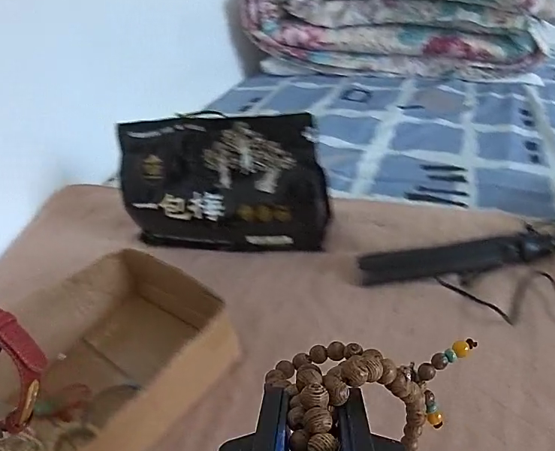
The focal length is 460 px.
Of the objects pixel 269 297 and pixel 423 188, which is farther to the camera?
pixel 423 188

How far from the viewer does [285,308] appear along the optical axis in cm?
43.0

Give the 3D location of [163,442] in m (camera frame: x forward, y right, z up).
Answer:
(0.324, -0.092, -0.166)

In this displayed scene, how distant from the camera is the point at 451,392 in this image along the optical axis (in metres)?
0.32

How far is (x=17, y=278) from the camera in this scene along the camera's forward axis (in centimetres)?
54.7

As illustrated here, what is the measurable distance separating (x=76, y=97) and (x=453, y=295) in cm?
66.1

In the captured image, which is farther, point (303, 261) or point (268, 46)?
point (268, 46)

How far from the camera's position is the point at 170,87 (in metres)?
0.94

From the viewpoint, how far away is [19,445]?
0.32 metres

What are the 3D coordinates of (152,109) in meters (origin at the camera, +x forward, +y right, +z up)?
(0.903, -0.254, 0.239)

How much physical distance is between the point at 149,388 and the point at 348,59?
0.95 meters

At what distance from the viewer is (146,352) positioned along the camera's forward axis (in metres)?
0.40

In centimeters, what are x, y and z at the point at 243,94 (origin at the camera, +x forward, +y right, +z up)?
(108.0, -8.3, 31.6)

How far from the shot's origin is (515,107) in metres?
0.81

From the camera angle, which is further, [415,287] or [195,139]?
[195,139]

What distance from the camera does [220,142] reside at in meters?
0.47

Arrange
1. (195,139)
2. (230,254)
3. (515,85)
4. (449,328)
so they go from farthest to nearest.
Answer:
1. (515,85)
2. (230,254)
3. (195,139)
4. (449,328)

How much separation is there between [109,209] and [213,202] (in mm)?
228

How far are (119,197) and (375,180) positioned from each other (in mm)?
373

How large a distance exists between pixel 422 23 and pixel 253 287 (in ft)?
2.62

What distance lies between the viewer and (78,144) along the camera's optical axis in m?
0.74

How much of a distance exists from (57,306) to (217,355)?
0.18m

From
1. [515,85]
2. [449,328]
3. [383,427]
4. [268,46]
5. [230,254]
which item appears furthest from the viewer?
[268,46]
